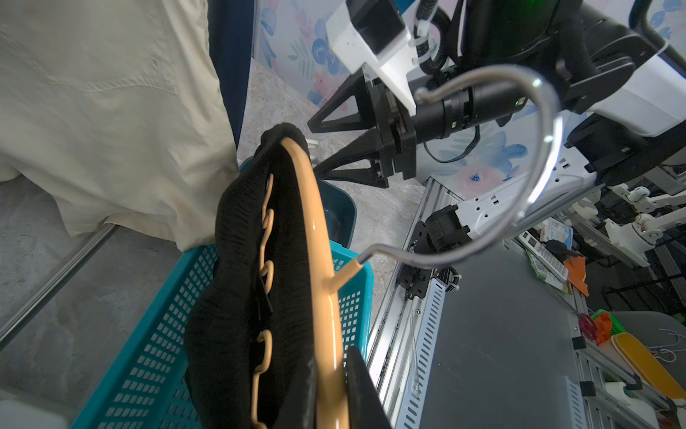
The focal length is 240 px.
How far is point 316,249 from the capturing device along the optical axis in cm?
10.5

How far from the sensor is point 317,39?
70.2cm

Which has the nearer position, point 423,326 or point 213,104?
point 213,104

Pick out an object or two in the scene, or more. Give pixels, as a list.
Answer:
- orange hanger [320, 260]

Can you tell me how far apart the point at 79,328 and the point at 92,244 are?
0.110 metres

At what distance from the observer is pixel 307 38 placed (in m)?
0.711

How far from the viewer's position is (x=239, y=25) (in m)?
0.221

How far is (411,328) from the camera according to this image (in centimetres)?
48.4

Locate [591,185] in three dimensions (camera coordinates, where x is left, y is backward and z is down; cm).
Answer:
(-39.5, -37.2, -4.9)

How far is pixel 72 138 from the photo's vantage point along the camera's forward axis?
0.249 m

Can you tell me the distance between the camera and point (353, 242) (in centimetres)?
54.6

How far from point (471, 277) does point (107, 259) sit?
74.5 centimetres

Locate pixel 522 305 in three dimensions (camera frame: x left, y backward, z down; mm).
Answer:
(-492, -636, 217)

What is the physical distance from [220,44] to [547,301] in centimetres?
92.1

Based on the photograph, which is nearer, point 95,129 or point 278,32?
point 95,129

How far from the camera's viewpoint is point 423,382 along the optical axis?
17.22 inches

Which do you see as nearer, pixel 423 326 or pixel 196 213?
pixel 196 213

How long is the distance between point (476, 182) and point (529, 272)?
11.69 inches
